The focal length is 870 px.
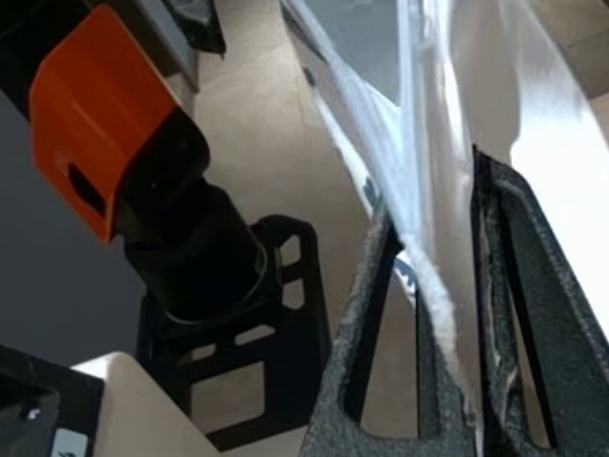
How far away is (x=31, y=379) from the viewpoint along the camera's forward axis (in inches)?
11.79

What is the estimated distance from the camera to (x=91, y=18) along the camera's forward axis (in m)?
0.53

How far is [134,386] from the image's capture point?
1.088ft

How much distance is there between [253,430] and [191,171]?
0.582 ft

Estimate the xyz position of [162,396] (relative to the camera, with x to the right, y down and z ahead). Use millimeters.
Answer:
(-56, 66, 354)

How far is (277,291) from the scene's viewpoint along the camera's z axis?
66.1 cm

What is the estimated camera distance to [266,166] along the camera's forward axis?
7.067ft

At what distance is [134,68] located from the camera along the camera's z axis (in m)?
0.55

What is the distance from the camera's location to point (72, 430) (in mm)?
292

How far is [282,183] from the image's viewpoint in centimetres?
206.7

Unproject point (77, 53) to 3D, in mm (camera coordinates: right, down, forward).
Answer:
(-135, -105, 529)

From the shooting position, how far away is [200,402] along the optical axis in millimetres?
637

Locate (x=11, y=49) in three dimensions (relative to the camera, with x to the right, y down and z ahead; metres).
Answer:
(-0.171, -0.105, 0.521)
